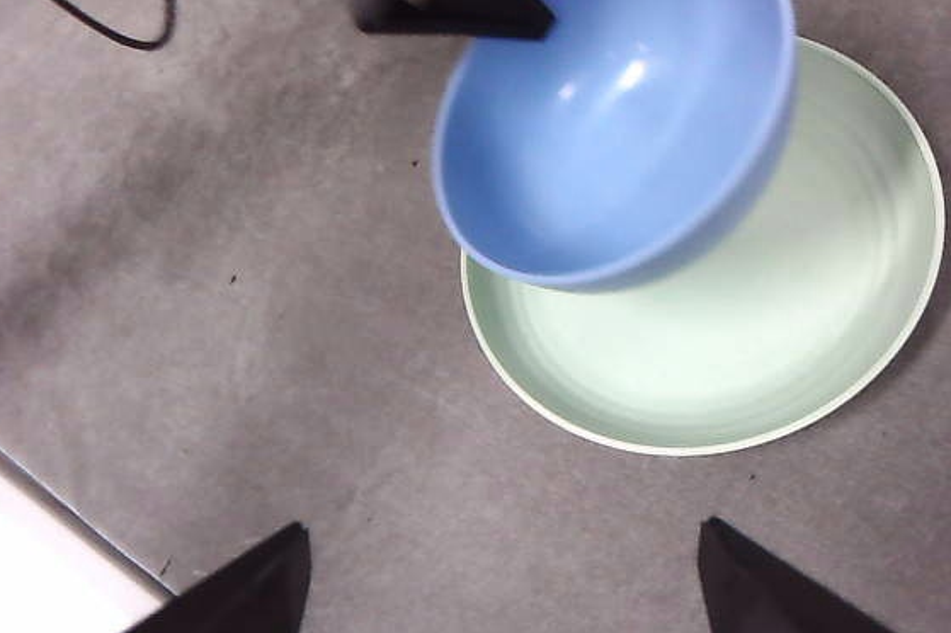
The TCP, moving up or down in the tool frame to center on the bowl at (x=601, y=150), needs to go 3.9 centimeters up.
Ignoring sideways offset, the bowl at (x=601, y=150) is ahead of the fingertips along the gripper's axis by 21.7 centimeters.
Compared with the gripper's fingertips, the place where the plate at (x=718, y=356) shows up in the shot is higher.
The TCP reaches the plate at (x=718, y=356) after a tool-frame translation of 9.2 centimeters right, 4.6 centimeters down and 20.5 centimeters forward.
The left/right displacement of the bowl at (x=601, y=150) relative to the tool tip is 3.9 centimeters right.
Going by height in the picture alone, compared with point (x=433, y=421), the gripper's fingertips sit lower.
